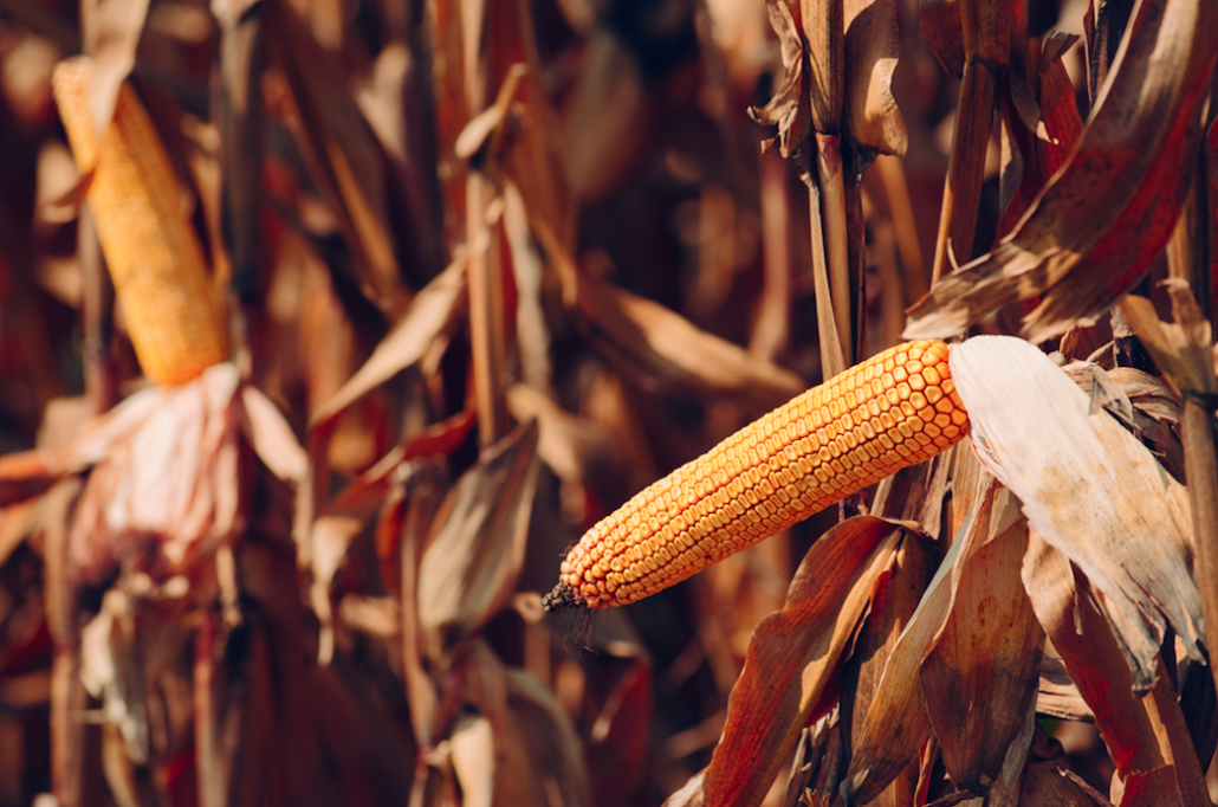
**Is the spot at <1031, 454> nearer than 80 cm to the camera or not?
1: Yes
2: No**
1: Yes

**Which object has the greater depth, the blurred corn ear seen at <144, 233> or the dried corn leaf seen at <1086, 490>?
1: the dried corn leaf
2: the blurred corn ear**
2: the blurred corn ear

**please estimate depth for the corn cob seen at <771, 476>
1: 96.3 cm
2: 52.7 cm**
2: 52.7 cm

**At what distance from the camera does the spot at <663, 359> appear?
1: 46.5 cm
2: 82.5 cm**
2: 82.5 cm

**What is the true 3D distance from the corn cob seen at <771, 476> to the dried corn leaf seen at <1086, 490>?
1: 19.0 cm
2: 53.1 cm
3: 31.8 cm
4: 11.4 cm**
4: 11.4 cm

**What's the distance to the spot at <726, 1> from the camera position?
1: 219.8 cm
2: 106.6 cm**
2: 106.6 cm

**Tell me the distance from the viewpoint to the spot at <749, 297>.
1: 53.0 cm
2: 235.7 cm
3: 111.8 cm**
3: 111.8 cm

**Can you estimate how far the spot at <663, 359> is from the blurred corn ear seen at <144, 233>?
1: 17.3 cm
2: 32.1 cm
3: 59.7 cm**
2: 32.1 cm

